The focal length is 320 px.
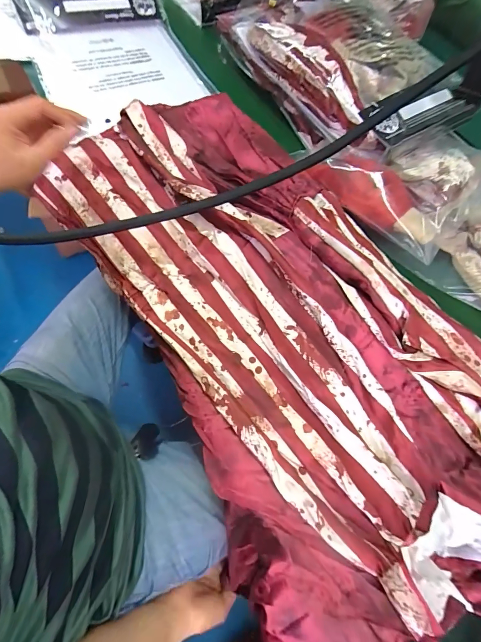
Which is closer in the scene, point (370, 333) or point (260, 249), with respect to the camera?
point (370, 333)

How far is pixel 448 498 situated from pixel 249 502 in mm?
192

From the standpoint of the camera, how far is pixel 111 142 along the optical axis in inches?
20.14

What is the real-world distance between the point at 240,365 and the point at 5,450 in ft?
0.788

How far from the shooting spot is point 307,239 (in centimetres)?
44.1

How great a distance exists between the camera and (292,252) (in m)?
0.436

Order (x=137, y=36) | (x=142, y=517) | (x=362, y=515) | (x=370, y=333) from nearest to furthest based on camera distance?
(x=362, y=515)
(x=370, y=333)
(x=142, y=517)
(x=137, y=36)

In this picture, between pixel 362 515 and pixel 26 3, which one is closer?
pixel 362 515

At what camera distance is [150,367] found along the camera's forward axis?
1.146 m

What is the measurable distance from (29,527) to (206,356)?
22.2 centimetres

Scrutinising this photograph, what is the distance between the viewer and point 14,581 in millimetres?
246

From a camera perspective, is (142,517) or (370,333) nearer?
(370,333)

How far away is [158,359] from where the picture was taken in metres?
1.144

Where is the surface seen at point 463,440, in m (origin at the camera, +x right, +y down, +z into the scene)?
(0.266, 0.142, 0.394)

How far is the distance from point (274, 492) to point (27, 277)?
1333 mm

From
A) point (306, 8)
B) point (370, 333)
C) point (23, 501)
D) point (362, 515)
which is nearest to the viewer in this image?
point (23, 501)

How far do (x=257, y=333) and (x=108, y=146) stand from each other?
39.4 centimetres

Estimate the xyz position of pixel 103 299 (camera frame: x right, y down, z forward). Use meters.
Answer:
(-0.264, -0.042, 0.616)

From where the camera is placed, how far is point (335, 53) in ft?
1.681

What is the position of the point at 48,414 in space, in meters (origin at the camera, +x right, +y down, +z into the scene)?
(-0.201, 0.097, 0.342)

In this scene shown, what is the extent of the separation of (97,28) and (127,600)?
41.50 inches

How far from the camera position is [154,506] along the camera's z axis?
0.466 m

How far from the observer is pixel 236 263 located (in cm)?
43.6
